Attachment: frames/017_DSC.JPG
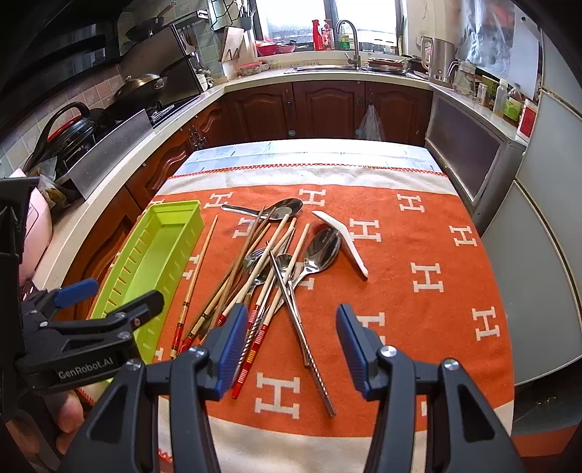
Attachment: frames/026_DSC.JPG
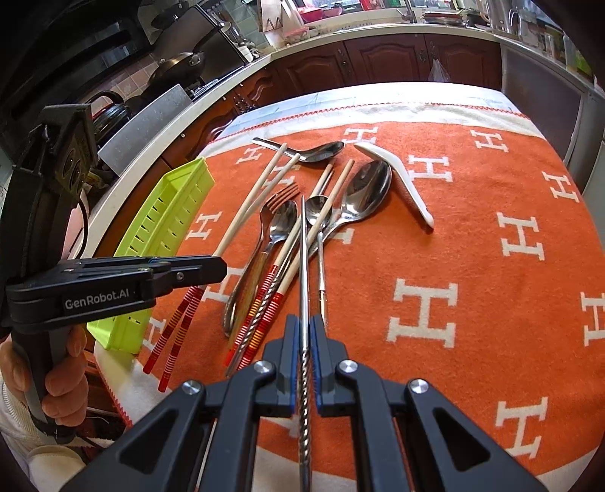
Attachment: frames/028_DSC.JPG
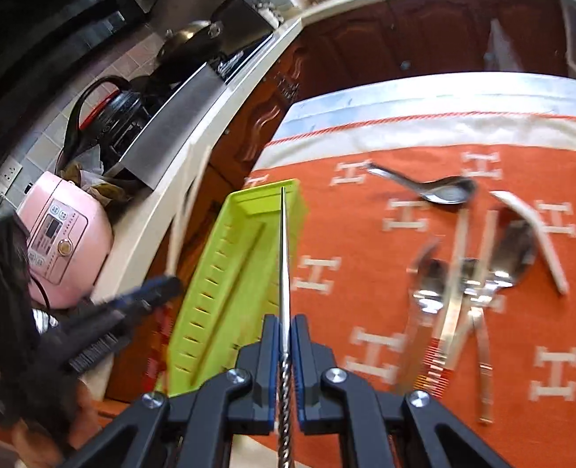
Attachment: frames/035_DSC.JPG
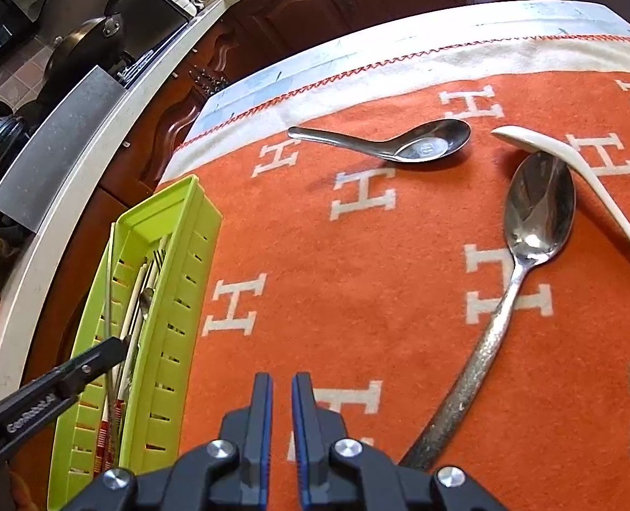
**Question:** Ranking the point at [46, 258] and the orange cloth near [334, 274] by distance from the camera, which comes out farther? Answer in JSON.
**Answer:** {"estimate": "point at [46, 258]"}

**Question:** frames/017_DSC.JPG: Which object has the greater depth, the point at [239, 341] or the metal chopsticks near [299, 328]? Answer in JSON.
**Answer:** {"estimate": "metal chopsticks near [299, 328]"}

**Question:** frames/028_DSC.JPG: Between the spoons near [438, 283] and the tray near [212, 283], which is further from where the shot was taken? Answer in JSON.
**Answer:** {"estimate": "tray"}

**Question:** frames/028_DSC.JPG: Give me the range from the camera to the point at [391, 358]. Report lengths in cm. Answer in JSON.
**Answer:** {"estimate_cm": 20}

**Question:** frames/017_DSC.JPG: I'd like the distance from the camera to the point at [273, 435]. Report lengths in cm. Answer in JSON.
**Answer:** {"estimate_cm": 16}

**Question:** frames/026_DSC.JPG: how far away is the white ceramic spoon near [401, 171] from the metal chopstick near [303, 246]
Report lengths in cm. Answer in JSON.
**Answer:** {"estimate_cm": 11}

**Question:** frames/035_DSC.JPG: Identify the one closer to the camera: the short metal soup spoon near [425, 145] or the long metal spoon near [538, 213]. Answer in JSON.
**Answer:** {"estimate": "long metal spoon"}

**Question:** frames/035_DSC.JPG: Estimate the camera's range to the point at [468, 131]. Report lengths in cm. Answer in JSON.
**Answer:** {"estimate_cm": 20}

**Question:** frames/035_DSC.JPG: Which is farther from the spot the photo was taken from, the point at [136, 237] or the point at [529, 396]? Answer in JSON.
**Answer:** {"estimate": "point at [136, 237]"}

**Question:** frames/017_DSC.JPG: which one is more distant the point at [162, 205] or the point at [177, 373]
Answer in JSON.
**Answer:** {"estimate": "point at [162, 205]"}

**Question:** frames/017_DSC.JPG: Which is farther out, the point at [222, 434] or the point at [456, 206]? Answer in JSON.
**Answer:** {"estimate": "point at [456, 206]"}

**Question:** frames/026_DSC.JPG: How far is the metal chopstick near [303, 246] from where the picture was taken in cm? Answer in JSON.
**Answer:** {"estimate_cm": 16}

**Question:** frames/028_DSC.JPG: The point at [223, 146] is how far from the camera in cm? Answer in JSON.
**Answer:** {"estimate_cm": 55}

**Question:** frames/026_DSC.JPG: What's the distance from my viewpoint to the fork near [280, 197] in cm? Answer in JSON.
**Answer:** {"estimate_cm": 24}

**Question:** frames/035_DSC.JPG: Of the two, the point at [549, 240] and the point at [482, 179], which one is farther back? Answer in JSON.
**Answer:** {"estimate": "point at [482, 179]"}

